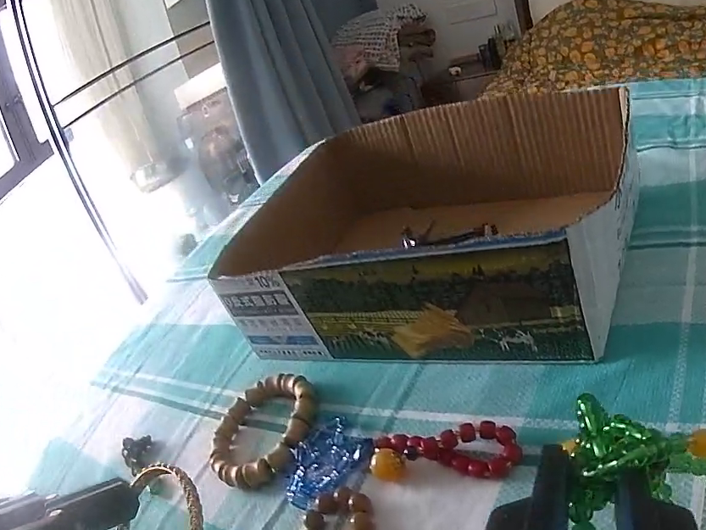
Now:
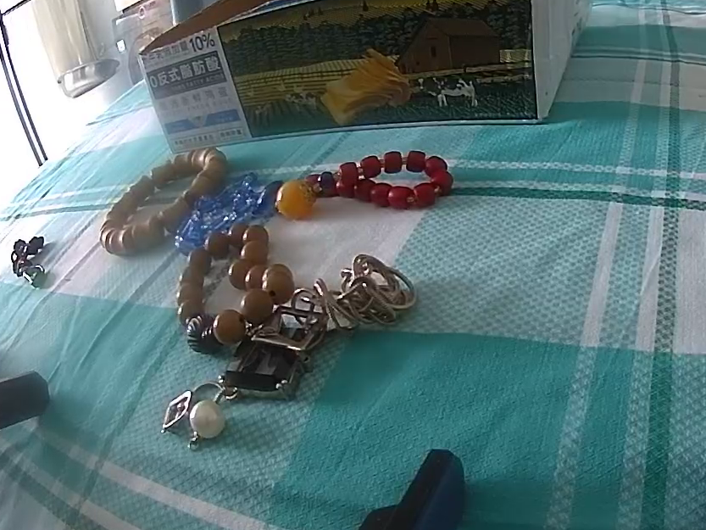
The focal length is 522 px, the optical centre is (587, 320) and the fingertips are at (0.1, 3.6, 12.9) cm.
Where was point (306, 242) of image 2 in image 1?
[403, 510]
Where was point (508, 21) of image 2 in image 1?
[552, 284]
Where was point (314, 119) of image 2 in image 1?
[389, 352]
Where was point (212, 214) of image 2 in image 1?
[314, 467]
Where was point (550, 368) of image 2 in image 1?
out of view
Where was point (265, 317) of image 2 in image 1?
out of view
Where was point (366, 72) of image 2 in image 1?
[429, 322]
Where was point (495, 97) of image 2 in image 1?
[552, 344]
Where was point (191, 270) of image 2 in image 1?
out of view
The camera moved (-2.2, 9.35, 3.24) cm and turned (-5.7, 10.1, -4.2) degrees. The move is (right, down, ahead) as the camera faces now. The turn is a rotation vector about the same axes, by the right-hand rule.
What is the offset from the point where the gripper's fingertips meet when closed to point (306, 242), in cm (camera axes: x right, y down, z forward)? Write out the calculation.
Same point in image 1: (403, 510)
Lens distortion: too large to triangulate
Estimated depth ≈ 18.8 cm
Right of the camera ≈ -11.4 cm
Down from the camera ≈ -3.2 cm
Offset = (right, down, depth) − fingertips = (-11.4, -3.2, 18.8) − (0.1, 3.6, 12.9) = (-11.5, -6.8, 5.9) cm
If I closed now, would that point be between the fingertips? no
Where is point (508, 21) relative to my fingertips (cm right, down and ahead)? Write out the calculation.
Same point in image 1: (552, 284)
Lens distortion: too large to triangulate
Estimated depth ≈ 21.2 cm
Right of the camera ≈ -3.7 cm
Down from the camera ≈ -13.9 cm
Offset = (right, down, depth) − fingertips = (-3.7, -13.9, 21.2) − (0.1, 3.6, 12.9) = (-3.8, -17.5, 8.3) cm
If I closed now, would that point be between the fingertips? no
